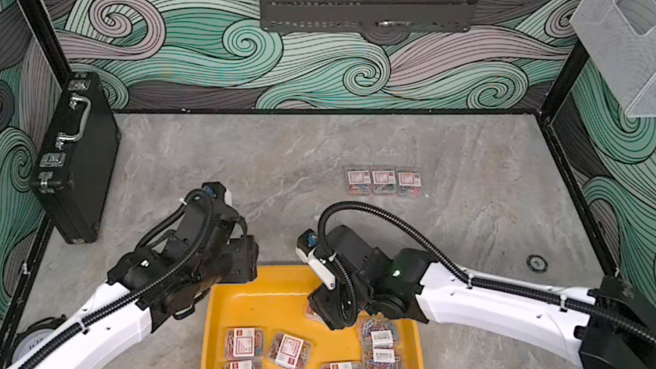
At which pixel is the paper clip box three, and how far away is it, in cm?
(384, 181), 107.4 cm
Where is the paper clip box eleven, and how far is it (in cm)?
(358, 181), 106.7 cm
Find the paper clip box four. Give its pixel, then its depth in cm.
(242, 344), 84.0 cm
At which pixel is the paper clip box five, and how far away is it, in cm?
(287, 351), 83.1 cm
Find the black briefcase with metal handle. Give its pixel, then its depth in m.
(72, 176), 0.866 m
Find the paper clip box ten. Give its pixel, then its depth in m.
(380, 364), 0.827 m
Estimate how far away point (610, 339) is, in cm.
43.2
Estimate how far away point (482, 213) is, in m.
1.05
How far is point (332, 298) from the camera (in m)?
0.74
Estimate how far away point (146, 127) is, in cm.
120.4
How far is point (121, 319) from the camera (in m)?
0.50
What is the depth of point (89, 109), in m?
0.94
